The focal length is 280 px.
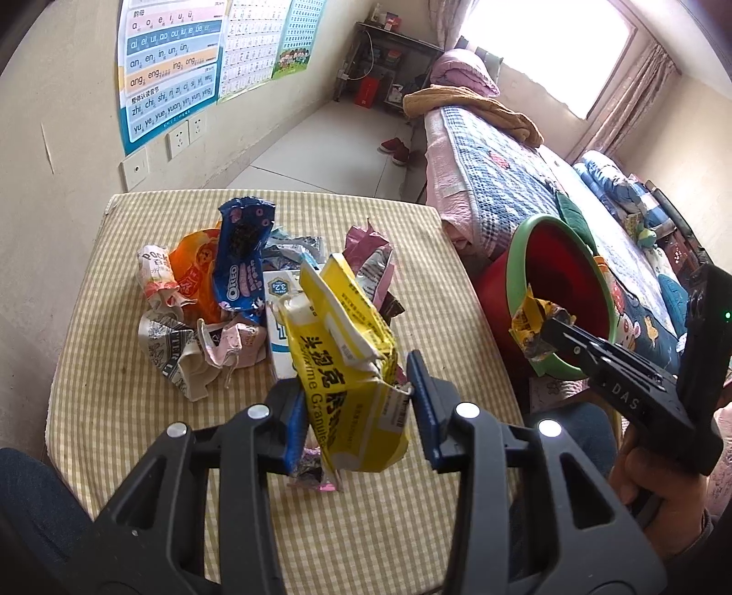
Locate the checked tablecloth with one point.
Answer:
[137, 435]

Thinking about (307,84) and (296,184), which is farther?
(307,84)

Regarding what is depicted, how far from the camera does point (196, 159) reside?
0.724 meters

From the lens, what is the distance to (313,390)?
91 millimetres

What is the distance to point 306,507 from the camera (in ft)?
0.600

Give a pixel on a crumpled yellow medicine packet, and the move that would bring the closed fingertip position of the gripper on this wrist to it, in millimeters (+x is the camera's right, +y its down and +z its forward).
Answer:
(348,348), offset (-5, -13, -34)

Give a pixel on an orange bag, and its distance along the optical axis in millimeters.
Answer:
(197,270), 243 millimeters

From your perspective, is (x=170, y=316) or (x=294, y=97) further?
(x=294, y=97)

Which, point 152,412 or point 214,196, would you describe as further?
point 214,196

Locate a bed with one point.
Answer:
(503,183)

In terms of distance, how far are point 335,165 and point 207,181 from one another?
64.9 centimetres

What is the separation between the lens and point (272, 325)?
0.235 metres

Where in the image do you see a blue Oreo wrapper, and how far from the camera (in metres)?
(243, 256), 0.251 metres

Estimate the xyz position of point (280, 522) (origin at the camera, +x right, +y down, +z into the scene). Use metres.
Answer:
(-0.070, 0.197, 0.167)

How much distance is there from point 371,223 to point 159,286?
0.301 m

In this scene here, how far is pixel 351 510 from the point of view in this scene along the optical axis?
0.627ft

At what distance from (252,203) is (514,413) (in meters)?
0.384

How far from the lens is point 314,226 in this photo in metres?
0.375

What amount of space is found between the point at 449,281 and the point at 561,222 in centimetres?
21.3

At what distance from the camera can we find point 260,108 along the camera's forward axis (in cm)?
96.4

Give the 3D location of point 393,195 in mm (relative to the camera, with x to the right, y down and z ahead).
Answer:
(140, -434, 1278)

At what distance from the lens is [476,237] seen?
0.442 meters
